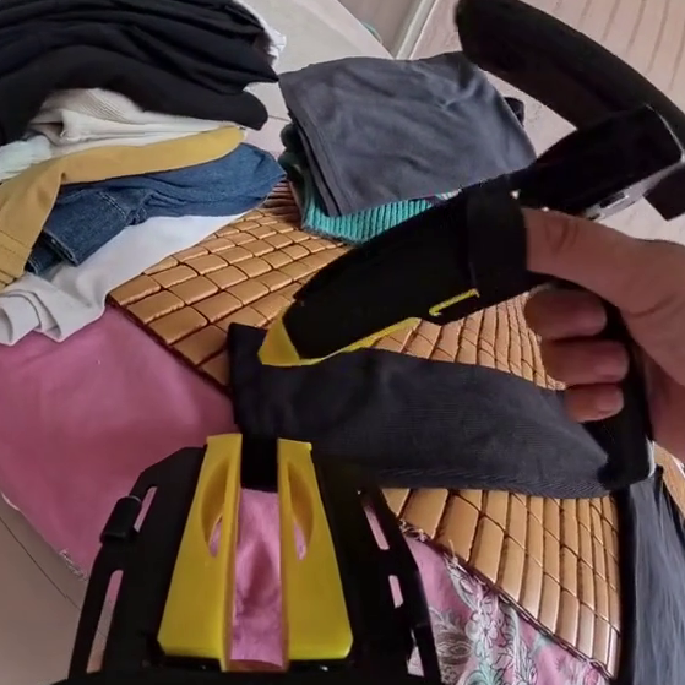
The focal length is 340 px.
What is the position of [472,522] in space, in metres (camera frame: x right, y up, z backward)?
(0.088, -0.108, -0.196)

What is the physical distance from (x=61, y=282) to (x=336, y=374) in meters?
0.195

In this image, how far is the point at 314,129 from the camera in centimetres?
41.2

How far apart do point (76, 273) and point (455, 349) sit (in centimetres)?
35.0

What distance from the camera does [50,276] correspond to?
0.174 meters

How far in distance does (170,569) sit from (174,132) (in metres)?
0.326

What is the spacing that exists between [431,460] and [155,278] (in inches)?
9.48

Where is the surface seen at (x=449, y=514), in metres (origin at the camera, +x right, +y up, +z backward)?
(0.070, -0.101, -0.193)

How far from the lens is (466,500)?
8.19 inches

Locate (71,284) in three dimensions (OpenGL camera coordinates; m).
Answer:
(-0.167, 0.048, -0.179)

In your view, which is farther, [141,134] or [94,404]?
[141,134]

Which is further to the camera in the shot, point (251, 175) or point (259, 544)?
point (251, 175)

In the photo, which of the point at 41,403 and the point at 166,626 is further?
the point at 41,403

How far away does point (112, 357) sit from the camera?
0.179 m

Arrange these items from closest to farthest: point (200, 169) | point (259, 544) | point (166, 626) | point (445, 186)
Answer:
point (166, 626) < point (259, 544) < point (200, 169) < point (445, 186)

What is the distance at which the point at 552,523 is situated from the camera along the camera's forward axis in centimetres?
23.8

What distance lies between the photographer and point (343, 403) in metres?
0.222

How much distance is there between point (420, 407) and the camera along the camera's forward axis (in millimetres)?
255

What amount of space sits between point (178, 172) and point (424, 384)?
0.890 ft

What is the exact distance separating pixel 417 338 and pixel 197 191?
25.0 cm

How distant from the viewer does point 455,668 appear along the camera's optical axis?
0.122m

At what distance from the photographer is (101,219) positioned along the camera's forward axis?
0.194m

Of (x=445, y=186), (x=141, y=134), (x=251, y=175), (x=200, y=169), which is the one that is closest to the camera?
(x=141, y=134)
